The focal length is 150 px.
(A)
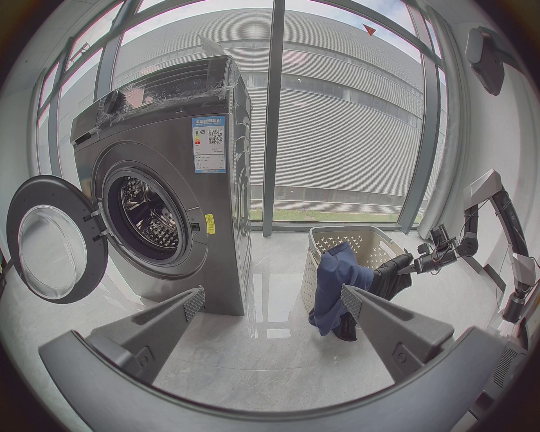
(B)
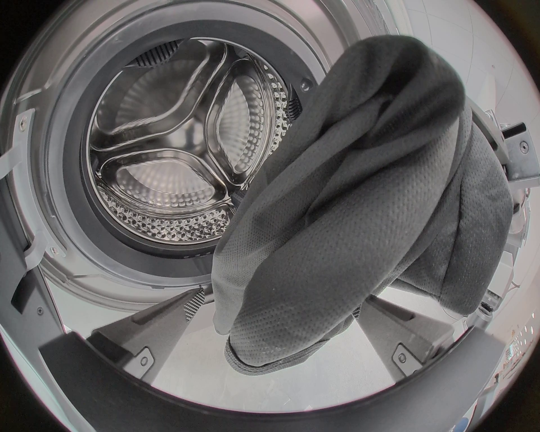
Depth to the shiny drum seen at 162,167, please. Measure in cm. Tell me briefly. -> 32.2 cm from the camera.
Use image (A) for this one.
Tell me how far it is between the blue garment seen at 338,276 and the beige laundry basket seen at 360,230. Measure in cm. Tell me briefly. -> Around 37.6 cm.
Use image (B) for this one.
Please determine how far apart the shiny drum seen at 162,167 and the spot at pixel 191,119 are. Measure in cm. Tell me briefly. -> Straight line: 14.6 cm.
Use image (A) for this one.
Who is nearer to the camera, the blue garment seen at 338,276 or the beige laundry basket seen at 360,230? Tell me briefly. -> The blue garment.
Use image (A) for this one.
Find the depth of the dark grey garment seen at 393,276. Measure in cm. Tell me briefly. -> Roughly 40.3 cm.
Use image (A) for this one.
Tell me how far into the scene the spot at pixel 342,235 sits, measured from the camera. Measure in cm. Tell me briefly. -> 62.8 cm or so.
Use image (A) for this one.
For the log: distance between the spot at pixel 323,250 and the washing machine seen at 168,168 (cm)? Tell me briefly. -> 66.4 cm
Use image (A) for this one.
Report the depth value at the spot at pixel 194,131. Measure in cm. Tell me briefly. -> 24.0 cm from the camera.
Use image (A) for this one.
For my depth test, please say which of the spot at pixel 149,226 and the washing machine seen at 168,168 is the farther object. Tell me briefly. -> It would be the spot at pixel 149,226.
